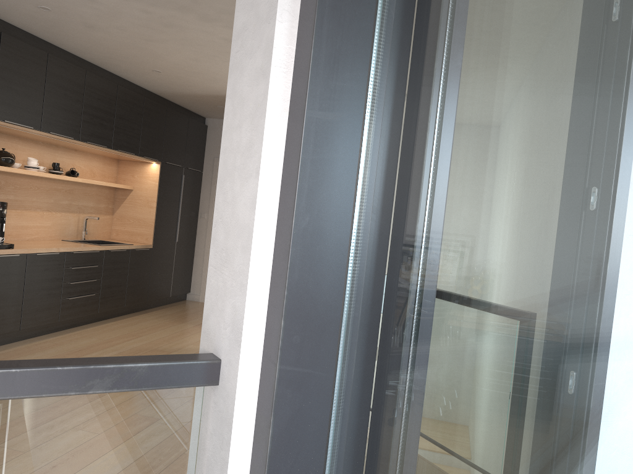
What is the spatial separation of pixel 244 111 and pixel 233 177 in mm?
126

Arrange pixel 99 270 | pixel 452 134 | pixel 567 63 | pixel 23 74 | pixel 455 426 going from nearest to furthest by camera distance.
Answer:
pixel 567 63
pixel 455 426
pixel 452 134
pixel 23 74
pixel 99 270

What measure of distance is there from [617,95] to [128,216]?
693 cm

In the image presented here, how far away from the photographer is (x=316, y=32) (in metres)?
0.92

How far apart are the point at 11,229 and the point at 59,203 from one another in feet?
2.32

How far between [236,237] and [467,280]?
45 cm

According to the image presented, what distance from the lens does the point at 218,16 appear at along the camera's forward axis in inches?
148

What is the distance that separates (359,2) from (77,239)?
616cm

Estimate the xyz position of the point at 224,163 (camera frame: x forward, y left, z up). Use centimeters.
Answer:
(110, 19, 15)

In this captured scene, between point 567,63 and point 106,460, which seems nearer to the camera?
point 567,63

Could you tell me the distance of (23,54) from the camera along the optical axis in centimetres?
456

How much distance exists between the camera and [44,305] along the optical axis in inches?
202

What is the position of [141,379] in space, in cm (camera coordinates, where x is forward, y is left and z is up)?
(96, 31, -25)

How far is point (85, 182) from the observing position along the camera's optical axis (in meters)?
6.03

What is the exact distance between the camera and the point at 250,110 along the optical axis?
1009 millimetres

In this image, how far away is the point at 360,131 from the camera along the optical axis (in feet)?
3.23

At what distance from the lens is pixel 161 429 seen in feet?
3.30

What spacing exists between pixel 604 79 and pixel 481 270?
273 mm

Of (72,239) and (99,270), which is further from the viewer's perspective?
(72,239)

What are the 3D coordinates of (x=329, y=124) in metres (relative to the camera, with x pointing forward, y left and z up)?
(0.95, -0.02, 0.19)

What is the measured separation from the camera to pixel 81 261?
5592mm

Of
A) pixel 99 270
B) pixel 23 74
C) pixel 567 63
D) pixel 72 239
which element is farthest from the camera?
pixel 72 239

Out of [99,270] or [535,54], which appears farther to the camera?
[99,270]
